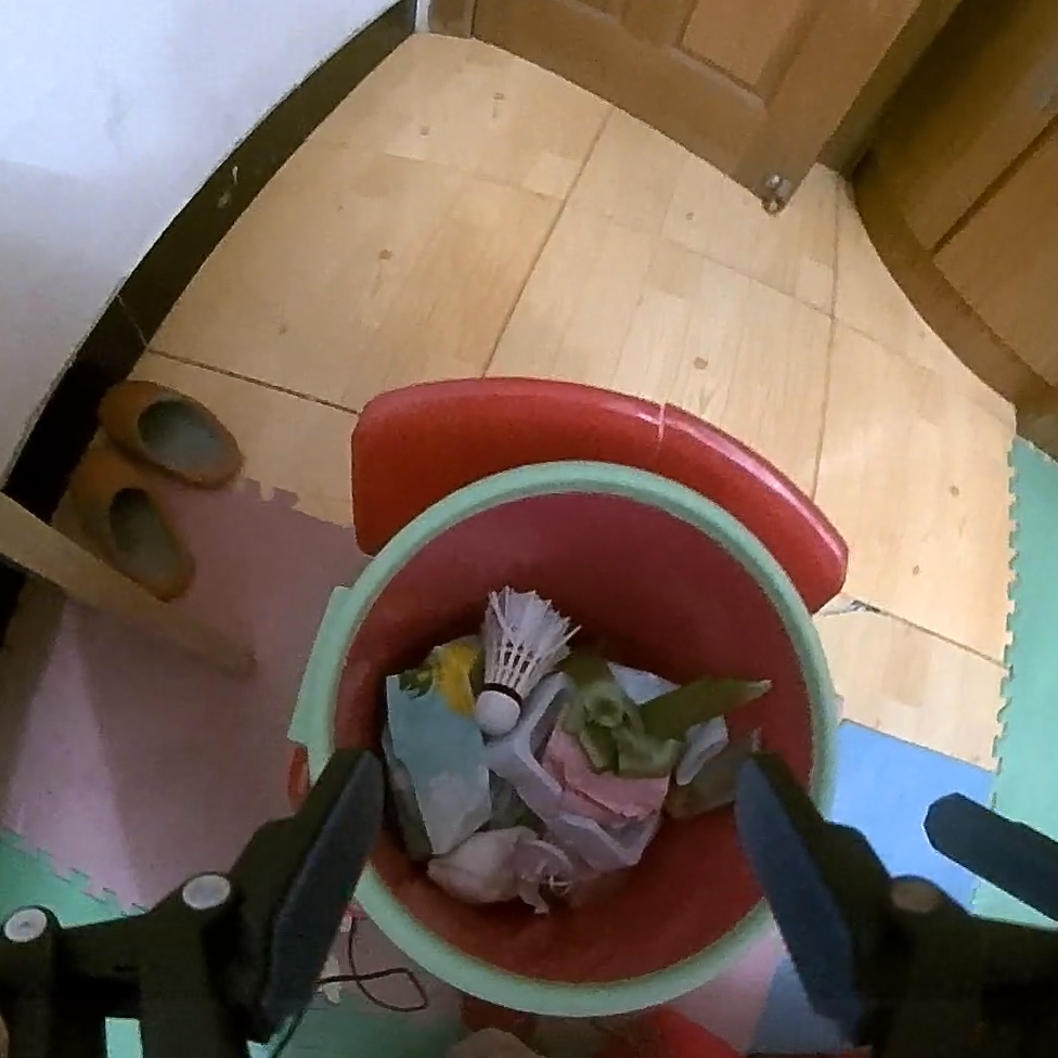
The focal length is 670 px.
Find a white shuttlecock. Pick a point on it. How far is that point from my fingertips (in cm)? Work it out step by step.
Where the fingertips would meet: at (552, 760), depth ≈ 13.1 cm
White shuttlecock: at (525, 635), depth ≈ 39.0 cm
Ahead = object depth - fingertip depth = 39.0 - 13.1 = 25.9 cm
Right of the fingertips ≈ -1.7 cm
Down from the fingertips ≈ -0.6 cm
Total distance = √(ahead² + right² + down²) = √(25.9² + (-1.7)² + (-0.6)²) = 26.0 cm
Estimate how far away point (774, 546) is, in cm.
34.6
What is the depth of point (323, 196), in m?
0.90
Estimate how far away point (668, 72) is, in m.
0.94
